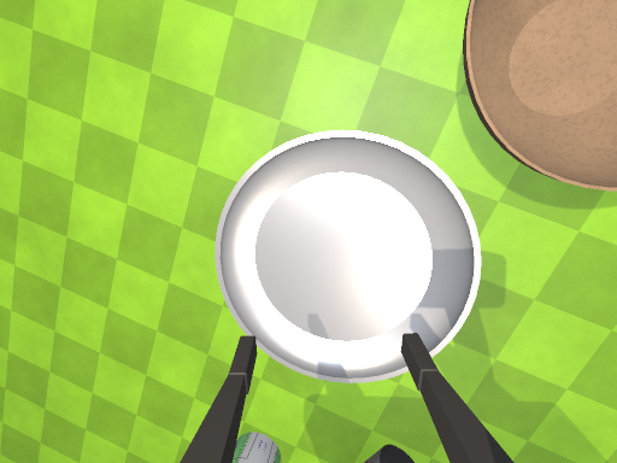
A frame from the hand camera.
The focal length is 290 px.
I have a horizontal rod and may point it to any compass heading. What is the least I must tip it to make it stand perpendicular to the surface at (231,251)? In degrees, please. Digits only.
56
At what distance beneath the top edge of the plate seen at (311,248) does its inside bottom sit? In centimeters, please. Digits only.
1.7
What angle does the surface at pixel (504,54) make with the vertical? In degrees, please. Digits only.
52
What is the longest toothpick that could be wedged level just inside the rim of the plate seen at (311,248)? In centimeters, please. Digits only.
19.8
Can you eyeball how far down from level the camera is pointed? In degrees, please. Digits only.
74
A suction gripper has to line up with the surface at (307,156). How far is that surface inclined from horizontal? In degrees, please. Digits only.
30
